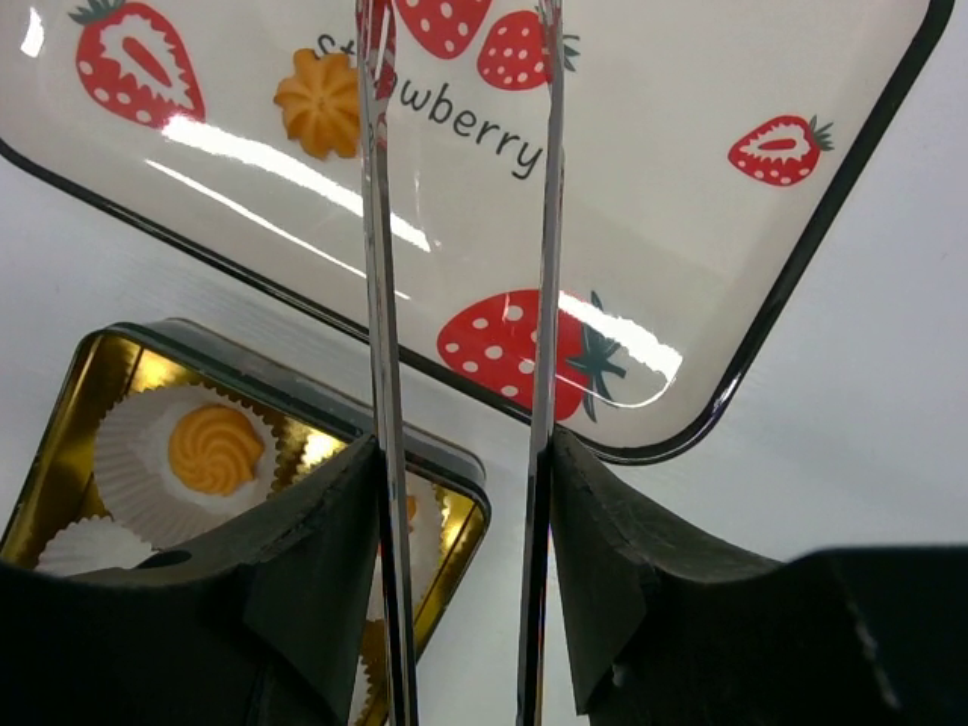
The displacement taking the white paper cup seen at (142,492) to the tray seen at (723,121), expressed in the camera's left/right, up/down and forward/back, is 26cm to the right, 16cm up and 1cm back.
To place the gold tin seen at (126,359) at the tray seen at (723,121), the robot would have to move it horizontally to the right in the image.
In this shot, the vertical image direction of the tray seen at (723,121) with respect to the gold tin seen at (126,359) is up.
